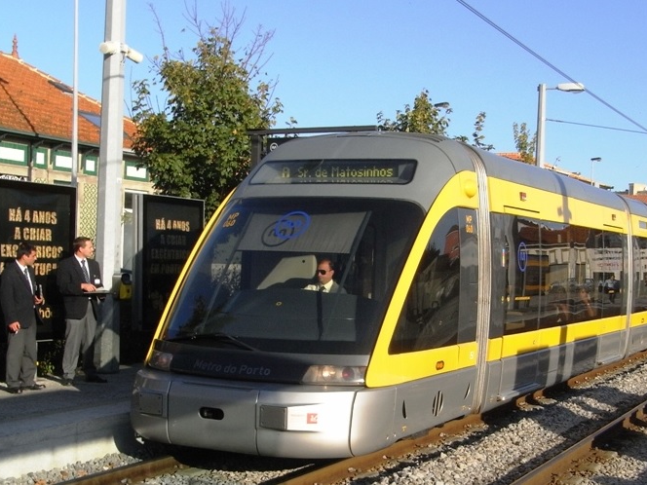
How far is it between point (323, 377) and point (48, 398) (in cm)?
374

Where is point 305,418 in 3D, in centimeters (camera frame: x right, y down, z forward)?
(-13, 127, 664)

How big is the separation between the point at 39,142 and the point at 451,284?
2249cm

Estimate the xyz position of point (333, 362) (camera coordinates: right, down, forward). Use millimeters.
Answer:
(78, 902, 6873)

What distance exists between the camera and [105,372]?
35.2 feet

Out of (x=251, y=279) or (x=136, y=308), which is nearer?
(x=251, y=279)

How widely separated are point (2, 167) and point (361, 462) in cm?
2183

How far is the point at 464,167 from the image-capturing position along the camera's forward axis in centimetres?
839

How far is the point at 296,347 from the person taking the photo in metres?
7.01

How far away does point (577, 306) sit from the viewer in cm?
1172

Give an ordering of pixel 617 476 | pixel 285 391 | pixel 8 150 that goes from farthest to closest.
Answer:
pixel 8 150 > pixel 617 476 > pixel 285 391

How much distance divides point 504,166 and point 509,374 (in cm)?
217

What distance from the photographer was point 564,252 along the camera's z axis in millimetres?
11258

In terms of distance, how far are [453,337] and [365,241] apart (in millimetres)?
1249

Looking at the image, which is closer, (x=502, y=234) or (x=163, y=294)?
(x=502, y=234)

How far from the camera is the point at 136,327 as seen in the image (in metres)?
11.9

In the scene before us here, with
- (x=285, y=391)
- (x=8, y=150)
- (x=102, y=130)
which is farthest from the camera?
(x=8, y=150)

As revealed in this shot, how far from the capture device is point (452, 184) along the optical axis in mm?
8063

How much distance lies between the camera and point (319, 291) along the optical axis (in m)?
7.32

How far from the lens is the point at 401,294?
7.24 meters

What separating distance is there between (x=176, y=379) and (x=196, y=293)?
82 cm

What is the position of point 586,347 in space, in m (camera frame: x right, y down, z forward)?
(3.47, 1.38, 11.99)
